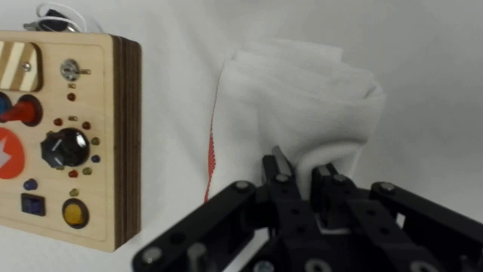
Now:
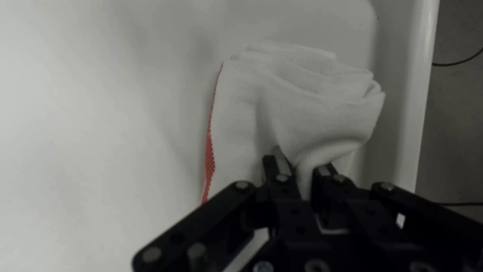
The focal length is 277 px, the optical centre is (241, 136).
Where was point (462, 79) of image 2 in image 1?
out of view
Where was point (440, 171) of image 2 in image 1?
out of view
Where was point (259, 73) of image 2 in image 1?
moved
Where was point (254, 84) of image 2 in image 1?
moved
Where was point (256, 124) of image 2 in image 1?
moved
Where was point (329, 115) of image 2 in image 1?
moved
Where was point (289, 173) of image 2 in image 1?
on the gripper
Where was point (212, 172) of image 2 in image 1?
moved
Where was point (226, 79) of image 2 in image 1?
moved
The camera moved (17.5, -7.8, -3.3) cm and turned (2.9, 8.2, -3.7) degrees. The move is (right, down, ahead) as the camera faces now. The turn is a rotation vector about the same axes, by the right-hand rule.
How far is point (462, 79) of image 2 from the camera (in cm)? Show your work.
Match in image 1: out of view, so can't triangulate
Depth ≈ 85.9 cm
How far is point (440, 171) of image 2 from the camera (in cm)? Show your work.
Match in image 1: out of view, so can't triangulate
Depth ≈ 89.2 cm
